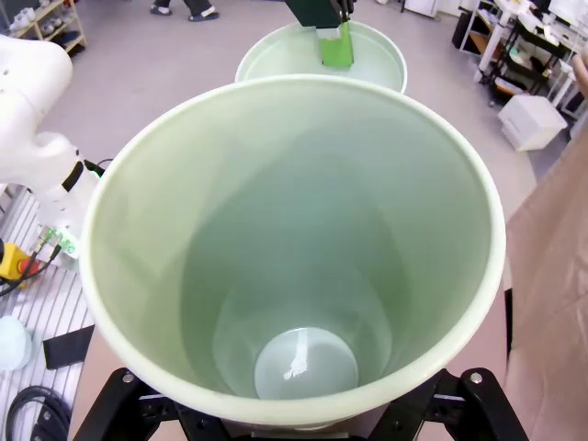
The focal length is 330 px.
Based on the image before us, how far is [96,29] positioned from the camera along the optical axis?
2466 millimetres

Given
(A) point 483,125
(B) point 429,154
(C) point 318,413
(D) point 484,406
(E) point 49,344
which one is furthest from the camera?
(A) point 483,125

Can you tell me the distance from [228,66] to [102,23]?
1875 millimetres

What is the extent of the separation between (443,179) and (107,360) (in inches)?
17.67

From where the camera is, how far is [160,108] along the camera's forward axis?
183.3cm

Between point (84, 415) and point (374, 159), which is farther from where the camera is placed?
point (84, 415)

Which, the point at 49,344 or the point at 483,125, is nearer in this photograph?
the point at 49,344

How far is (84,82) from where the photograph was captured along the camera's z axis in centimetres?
200.8

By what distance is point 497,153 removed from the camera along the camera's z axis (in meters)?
1.83

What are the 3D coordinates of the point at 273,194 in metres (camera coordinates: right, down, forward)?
(-0.010, -0.014, 0.136)

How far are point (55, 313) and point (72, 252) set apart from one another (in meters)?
0.13

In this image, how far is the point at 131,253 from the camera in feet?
0.31

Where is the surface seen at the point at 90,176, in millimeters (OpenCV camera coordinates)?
(-390, -97, 537)

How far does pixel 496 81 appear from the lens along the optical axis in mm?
2052

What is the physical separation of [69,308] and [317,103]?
0.66 meters

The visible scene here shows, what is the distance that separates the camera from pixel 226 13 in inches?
99.72

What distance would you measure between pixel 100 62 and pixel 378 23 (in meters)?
2.43

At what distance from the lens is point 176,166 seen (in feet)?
0.36

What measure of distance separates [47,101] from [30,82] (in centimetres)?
4.9

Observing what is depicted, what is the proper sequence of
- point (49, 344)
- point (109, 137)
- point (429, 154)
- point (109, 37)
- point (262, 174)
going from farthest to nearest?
point (109, 37), point (109, 137), point (49, 344), point (262, 174), point (429, 154)

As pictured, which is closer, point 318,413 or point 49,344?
point 318,413

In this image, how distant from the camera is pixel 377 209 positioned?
12.6cm

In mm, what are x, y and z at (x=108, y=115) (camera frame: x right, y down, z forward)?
(-1209, -721, 1808)
